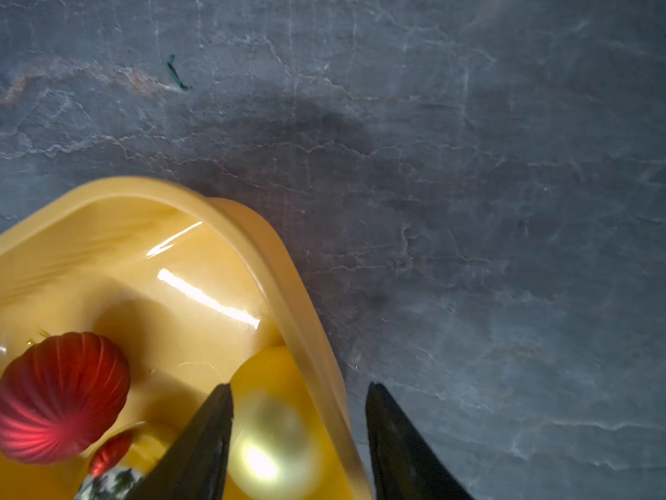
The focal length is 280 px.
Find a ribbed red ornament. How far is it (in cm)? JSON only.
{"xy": [60, 391], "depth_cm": 13.0}
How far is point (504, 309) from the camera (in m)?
0.14
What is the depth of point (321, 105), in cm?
13.3
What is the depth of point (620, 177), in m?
0.12
